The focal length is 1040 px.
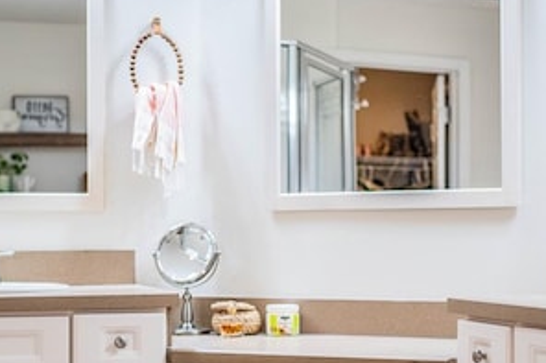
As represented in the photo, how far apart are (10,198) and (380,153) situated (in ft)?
3.51

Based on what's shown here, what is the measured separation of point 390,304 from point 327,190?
1.21ft

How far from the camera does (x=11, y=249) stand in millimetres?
2990

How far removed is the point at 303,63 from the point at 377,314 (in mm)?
746

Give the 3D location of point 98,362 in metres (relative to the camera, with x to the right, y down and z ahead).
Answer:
(-0.43, 0.45, 2.57)

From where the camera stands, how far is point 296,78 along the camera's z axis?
3.02 metres

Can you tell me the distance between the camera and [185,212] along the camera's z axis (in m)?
3.08

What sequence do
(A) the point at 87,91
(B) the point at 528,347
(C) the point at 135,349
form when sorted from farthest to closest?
(A) the point at 87,91 > (C) the point at 135,349 > (B) the point at 528,347

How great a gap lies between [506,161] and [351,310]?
0.59 m

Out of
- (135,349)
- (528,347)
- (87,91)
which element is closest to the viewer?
(528,347)

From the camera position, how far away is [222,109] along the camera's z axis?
3.11 m

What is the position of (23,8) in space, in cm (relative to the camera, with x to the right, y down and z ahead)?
(-73, -50, 307)

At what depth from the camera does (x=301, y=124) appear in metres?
3.01

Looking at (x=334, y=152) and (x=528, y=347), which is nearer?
(x=528, y=347)

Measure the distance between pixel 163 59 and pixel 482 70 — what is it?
0.93 m

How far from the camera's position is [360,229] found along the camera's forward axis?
9.68 ft

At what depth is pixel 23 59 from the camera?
306cm

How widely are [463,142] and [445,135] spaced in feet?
0.18

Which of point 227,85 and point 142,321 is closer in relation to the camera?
point 142,321

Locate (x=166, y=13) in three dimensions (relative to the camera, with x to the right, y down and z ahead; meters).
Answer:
(-0.32, -0.50, 3.13)

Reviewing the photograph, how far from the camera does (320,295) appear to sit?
2.98 meters

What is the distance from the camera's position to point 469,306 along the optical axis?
230cm

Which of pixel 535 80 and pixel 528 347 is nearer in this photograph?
pixel 528 347
